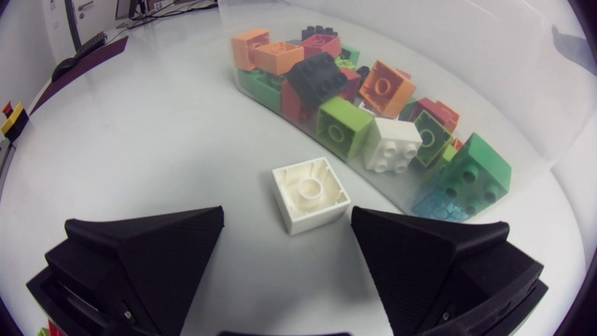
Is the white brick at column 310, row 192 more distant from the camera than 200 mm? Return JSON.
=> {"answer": false}
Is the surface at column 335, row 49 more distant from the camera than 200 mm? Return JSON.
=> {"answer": false}
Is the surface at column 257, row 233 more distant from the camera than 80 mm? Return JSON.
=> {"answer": true}
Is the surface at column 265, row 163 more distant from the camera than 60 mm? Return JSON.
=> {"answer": true}
